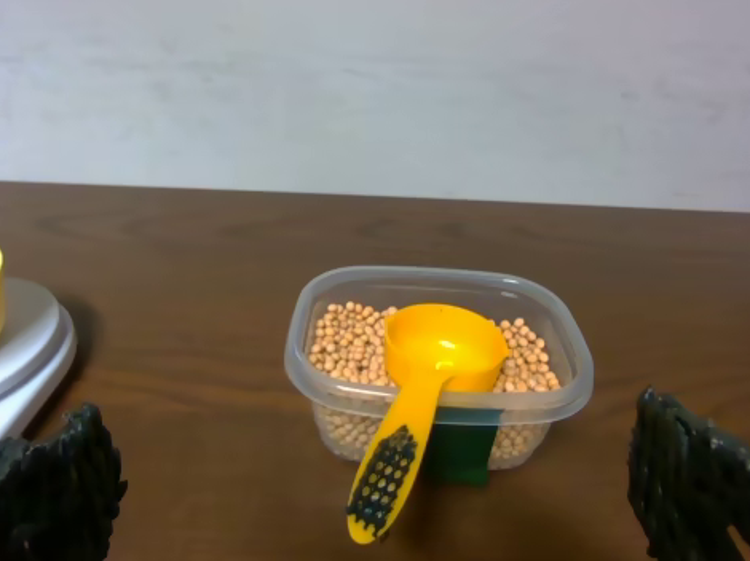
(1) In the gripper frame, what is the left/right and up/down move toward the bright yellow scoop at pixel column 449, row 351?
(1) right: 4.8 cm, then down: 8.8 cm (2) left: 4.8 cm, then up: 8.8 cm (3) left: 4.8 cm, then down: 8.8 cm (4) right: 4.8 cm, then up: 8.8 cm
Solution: (1) right: 4.8 cm, then down: 8.8 cm
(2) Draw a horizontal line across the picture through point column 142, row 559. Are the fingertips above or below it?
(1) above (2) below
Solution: (1) above
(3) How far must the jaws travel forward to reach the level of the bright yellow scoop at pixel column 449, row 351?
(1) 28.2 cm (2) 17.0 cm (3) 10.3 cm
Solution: (2) 17.0 cm
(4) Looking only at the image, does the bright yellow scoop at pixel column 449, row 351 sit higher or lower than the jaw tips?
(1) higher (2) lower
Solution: (1) higher
